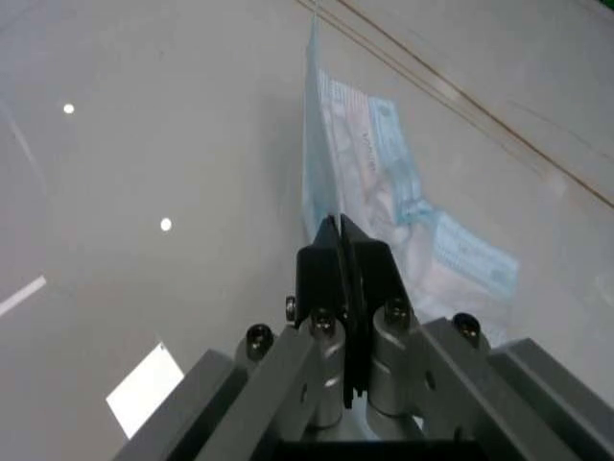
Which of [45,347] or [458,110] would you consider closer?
[45,347]

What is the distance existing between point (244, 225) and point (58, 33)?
0.471 feet

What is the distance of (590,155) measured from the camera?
0.231 metres

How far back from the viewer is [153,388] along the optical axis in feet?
0.357

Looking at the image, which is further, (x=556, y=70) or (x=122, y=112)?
(x=556, y=70)

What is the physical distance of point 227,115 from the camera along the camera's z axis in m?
0.174

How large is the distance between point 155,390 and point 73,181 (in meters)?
0.082

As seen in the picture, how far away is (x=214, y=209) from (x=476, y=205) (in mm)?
148

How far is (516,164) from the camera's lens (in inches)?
8.16

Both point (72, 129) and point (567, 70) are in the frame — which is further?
point (567, 70)

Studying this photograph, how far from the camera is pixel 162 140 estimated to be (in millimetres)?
158

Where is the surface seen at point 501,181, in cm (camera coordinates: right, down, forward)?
(12.6, -2.4, 19.6)

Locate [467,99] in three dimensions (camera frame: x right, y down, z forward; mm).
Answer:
(123, -75, 231)

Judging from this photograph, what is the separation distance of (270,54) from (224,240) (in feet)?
0.378

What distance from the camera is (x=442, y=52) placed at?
25.6 cm

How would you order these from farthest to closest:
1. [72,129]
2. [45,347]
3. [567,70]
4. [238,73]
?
[567,70]
[238,73]
[72,129]
[45,347]

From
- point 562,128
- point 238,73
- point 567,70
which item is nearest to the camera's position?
point 238,73

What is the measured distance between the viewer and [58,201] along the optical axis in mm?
132

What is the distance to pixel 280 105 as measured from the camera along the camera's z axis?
18.7 cm

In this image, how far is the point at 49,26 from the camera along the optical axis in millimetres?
178

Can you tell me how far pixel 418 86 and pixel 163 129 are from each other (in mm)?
174

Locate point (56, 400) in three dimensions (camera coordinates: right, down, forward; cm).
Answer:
(-8.1, 4.1, 10.2)

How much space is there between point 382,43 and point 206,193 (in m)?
0.173
